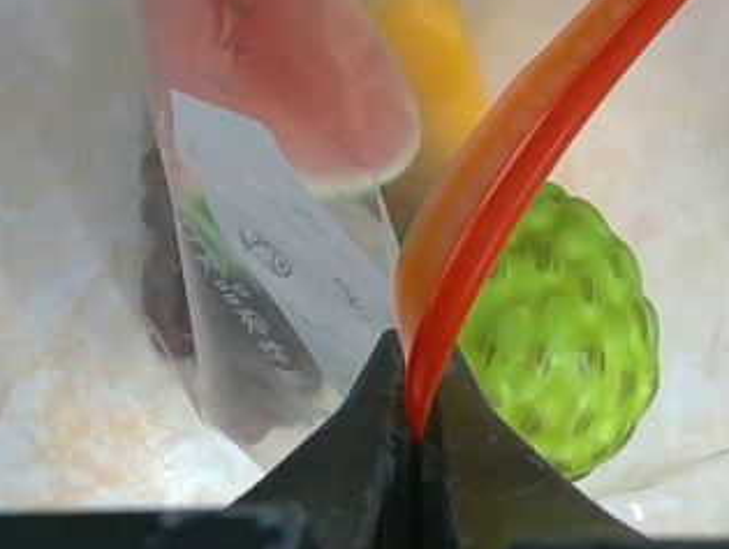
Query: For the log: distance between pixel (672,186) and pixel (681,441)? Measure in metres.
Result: 0.121 metres
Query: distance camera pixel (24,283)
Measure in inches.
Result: 12.7 inches
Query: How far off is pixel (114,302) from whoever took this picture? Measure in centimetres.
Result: 33.3 centimetres
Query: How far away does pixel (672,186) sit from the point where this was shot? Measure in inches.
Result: 16.4 inches
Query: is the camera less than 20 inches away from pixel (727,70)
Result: Yep
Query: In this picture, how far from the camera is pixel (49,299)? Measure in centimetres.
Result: 32.5 centimetres
